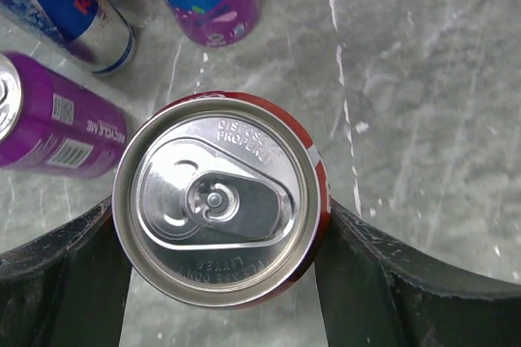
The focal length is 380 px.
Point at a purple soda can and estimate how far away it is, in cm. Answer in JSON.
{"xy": [2, 109], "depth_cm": 18.4}
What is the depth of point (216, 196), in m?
0.103
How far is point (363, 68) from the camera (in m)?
0.274
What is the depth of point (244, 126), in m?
0.105
